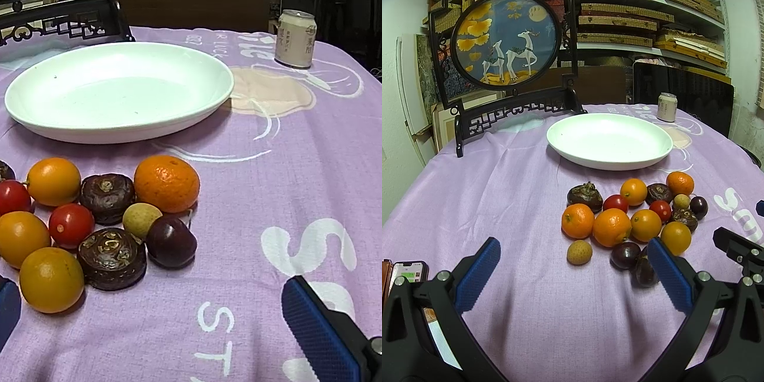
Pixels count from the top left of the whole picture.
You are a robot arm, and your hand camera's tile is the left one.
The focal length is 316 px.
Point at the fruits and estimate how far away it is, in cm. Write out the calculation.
Pixel: (65, 225)
Edge pixels: (53, 240), (86, 208)
Apparent span = sqrt((86 - 53)**2 + (240 - 208)**2) = 46 px
Real span ~ 2.9 cm
Distance from the camera = focal length * real span / apparent span = 316 * 2.9 / 46 = 19.9 cm
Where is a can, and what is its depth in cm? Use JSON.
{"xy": [296, 39], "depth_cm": 41.9}
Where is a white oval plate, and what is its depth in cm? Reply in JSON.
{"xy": [60, 128], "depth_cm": 24.7}
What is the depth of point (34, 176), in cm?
21.6
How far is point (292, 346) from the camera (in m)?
0.145
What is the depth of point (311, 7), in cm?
87.4
